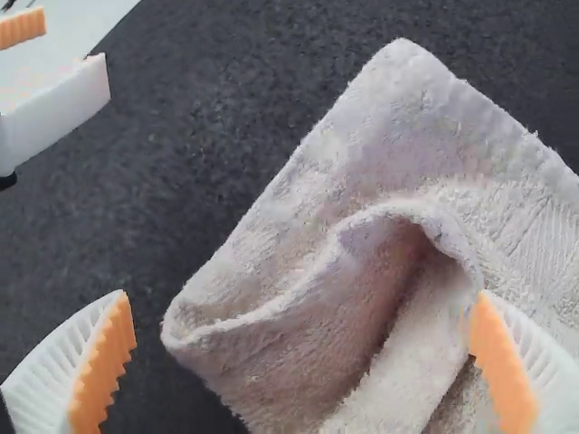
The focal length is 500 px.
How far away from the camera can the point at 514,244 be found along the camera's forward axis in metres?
0.15

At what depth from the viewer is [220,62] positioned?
0.808 feet

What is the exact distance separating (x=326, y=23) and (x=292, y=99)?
48 mm

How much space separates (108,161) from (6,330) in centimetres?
12.0

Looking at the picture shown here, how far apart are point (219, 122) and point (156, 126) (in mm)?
38

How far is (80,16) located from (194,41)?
15.2cm

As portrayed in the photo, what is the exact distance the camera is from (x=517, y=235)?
0.15 metres

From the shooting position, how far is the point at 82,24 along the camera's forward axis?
12.78 inches

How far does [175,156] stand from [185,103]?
31mm

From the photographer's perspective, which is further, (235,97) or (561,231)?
(235,97)

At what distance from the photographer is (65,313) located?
9.07 inches

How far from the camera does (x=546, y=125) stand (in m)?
0.18

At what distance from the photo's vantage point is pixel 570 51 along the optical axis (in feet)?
0.60

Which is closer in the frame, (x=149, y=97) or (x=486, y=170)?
(x=486, y=170)

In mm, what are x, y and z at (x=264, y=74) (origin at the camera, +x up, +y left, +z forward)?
(75, 15, 234)

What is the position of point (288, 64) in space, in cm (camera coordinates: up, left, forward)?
(7.9, 0.4, 23.1)

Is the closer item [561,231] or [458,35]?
[561,231]

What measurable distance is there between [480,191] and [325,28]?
126mm

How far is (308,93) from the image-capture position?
22.2 centimetres

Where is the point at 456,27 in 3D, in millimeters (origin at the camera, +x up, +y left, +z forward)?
(95, -76, 208)

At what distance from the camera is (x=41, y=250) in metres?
0.25
